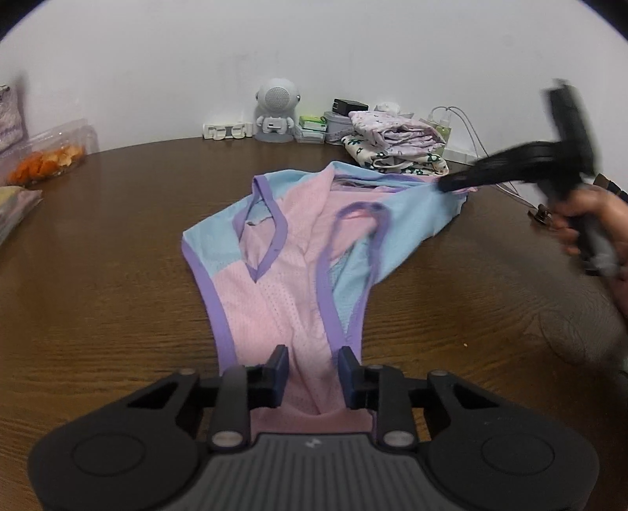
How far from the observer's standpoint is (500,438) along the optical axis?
0.052 meters

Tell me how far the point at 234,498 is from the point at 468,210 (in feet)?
1.539

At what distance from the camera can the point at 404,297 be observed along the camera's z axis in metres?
0.230

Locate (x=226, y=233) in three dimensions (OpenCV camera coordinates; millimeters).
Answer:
(-73, -43, 235)

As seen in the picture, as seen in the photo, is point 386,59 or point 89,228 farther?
point 386,59

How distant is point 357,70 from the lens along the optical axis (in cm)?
50.4

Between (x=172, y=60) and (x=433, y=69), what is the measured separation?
1.913 ft

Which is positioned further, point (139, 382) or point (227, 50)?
point (227, 50)

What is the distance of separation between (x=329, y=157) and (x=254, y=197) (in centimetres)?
24.7

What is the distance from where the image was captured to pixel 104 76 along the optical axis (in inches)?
14.58

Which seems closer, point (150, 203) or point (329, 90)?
point (150, 203)

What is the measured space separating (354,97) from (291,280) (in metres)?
0.548

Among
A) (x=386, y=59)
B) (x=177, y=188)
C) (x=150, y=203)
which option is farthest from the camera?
(x=386, y=59)

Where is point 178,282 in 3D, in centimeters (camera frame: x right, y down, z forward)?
(-10.6, -0.1, 21.1)

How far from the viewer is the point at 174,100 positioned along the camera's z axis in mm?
466

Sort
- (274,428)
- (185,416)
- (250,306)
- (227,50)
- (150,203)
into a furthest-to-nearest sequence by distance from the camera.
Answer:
(227,50), (150,203), (250,306), (274,428), (185,416)

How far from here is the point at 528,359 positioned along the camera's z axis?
19.2 centimetres

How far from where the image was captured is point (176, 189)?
1.092ft

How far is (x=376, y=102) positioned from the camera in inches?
22.13

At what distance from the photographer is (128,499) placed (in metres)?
0.034

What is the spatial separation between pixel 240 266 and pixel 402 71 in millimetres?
619

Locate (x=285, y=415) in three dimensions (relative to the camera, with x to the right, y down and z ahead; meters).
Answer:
(-0.015, 0.069, 0.141)

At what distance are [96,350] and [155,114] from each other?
55.1 cm
